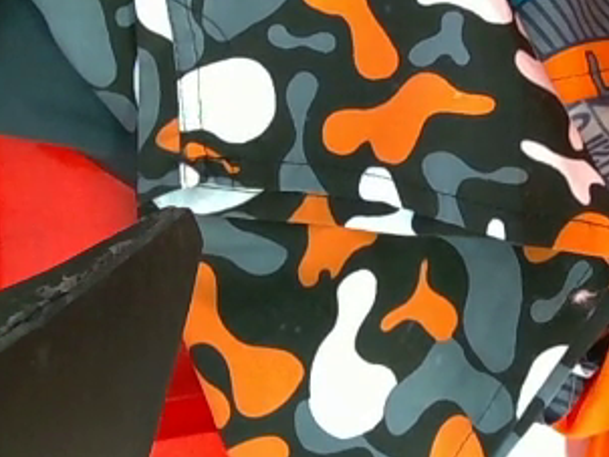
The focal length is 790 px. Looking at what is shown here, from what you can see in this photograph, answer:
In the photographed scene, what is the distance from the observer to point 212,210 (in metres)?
0.276

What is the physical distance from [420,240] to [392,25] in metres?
0.080

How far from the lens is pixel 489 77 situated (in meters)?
0.213

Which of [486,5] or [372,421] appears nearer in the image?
[486,5]

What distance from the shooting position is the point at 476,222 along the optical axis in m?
0.225

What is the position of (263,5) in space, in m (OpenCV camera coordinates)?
(-0.013, -0.071, 0.245)

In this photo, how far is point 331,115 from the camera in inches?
9.64

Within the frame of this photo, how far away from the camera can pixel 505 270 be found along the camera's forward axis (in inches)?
10.12

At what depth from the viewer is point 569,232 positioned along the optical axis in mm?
216

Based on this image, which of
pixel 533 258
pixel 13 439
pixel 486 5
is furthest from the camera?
pixel 533 258

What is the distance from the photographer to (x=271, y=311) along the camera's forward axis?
28.5cm

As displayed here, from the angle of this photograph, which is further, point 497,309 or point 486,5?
point 497,309

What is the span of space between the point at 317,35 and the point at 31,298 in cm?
15.5

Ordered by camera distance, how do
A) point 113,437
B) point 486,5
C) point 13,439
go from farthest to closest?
1. point 486,5
2. point 113,437
3. point 13,439

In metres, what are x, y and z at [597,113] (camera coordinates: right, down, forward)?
(0.112, -0.044, 0.287)

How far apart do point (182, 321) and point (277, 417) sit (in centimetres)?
14.5

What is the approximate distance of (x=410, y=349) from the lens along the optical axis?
10.83 inches

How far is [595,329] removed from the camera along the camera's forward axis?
0.237 metres

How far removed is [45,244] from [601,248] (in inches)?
10.50

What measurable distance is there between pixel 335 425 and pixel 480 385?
0.053m

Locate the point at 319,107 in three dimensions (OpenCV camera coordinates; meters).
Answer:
(0.005, -0.038, 0.246)

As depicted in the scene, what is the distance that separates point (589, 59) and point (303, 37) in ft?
0.391

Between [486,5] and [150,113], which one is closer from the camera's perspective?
[486,5]
